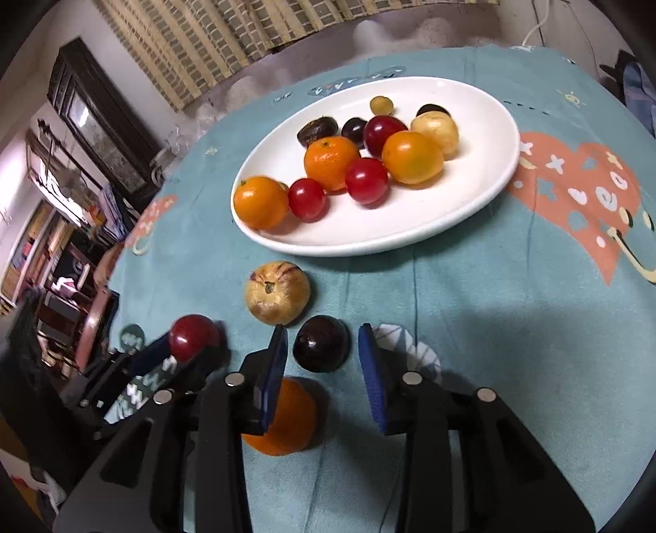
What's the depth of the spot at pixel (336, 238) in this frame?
The camera depth at the spot at pixel (336, 238) is 169 mm.
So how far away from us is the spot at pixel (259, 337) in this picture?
The spot at pixel (259, 337) has a depth from the camera of 161 mm.
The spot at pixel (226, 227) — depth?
The camera sees the spot at pixel (226, 227) at a depth of 251 mm.
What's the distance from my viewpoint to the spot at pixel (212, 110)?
The depth of the spot at pixel (212, 110) is 1011 mm.
